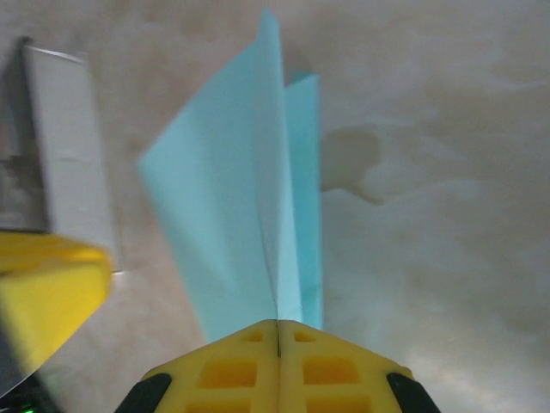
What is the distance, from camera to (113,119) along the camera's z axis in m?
0.23

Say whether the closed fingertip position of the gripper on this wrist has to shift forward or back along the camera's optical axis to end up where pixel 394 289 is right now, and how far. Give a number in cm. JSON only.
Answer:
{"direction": "forward", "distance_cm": 2.8}

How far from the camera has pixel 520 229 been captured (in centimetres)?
9.7

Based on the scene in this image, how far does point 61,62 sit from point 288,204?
0.690ft

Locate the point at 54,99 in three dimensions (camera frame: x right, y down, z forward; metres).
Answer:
(-0.151, -0.076, 0.228)

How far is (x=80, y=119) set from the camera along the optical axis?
0.785 feet

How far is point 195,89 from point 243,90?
3.7cm

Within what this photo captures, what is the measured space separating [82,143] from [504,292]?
0.26 m

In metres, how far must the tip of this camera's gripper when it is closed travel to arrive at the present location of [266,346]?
0.02

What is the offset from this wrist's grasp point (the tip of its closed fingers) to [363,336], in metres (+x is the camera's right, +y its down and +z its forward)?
(0.033, 0.013, 0.036)

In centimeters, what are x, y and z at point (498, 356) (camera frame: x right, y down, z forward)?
(6.8, 4.5, 10.2)

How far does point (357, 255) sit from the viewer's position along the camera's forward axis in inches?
5.09

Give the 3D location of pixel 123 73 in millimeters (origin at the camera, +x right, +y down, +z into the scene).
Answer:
(-102, -92, 225)

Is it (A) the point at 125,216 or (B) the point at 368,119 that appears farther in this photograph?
(A) the point at 125,216

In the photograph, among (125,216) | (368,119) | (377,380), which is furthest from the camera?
(125,216)

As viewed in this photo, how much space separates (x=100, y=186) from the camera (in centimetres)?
23.9

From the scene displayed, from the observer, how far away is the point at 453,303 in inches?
4.31

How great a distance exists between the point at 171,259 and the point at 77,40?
19.8 centimetres

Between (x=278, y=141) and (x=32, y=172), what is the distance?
0.611 ft

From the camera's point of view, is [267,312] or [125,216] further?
[125,216]

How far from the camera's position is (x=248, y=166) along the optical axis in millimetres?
159

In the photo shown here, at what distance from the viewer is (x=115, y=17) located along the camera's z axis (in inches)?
8.96

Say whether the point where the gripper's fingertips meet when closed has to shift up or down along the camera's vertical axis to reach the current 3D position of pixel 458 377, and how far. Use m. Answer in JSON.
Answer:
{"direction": "down", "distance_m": 0.019}

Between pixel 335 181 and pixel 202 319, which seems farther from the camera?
pixel 202 319

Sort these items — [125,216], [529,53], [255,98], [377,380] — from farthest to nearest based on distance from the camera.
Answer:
[125,216], [255,98], [529,53], [377,380]

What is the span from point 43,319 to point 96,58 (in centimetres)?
20.4

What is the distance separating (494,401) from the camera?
0.340 ft
